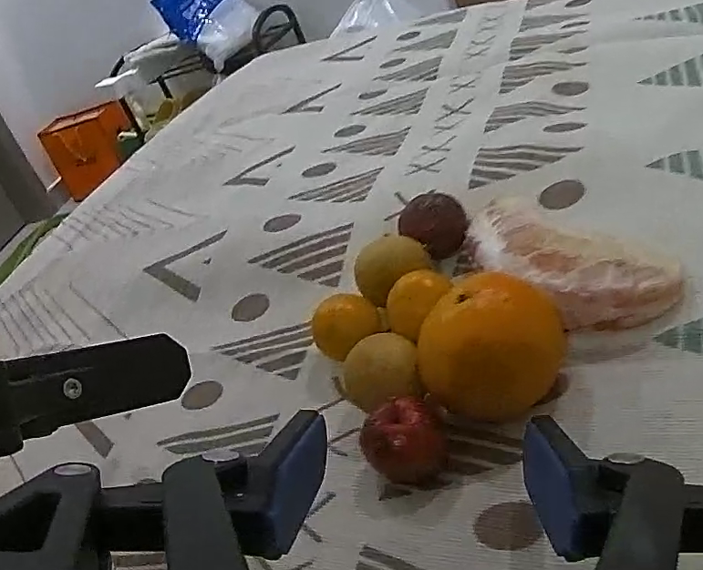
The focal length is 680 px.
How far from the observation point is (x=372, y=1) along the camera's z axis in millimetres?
1575

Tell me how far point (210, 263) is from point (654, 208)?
7.74 inches

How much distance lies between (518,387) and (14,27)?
2.695 m

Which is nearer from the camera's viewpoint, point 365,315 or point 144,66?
point 365,315

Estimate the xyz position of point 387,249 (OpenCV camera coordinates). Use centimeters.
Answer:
(1.3, -1.3, 23.7)

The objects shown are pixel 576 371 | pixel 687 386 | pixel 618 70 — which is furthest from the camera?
pixel 618 70

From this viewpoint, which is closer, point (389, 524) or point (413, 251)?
point (389, 524)

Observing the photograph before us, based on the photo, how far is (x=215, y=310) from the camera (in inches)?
11.26

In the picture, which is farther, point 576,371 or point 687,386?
point 576,371

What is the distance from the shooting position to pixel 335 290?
0.881 feet

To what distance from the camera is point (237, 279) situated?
295mm

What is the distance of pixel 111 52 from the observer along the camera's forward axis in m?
2.177

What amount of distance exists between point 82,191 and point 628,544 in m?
2.625

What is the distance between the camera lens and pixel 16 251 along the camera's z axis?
2.471m

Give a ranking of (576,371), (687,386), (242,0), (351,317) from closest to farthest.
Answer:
(687,386)
(576,371)
(351,317)
(242,0)

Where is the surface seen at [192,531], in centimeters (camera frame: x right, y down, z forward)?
(-1.9, 2.9, 7.6)

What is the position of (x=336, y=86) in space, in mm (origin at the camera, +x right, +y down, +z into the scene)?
(-11, -133, 445)

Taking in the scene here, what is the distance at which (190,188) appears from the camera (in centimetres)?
39.9

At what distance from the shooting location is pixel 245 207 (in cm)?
34.6

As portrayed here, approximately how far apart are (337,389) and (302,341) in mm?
32

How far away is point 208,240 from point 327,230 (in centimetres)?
7.2

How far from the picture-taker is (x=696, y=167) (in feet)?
0.768

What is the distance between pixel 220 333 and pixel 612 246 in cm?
15.4
